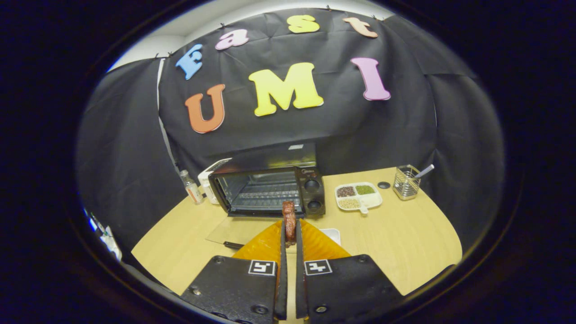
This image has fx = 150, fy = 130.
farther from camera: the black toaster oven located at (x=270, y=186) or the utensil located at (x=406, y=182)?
The black toaster oven.
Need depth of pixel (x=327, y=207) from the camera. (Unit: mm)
About 440 millimetres.
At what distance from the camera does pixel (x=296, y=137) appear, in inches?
About 27.7 inches.
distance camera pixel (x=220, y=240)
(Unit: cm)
About 34.9 centimetres.
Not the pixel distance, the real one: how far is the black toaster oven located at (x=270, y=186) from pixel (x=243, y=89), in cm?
About 59.6 centimetres.
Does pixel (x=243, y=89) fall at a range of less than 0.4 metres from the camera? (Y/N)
N.
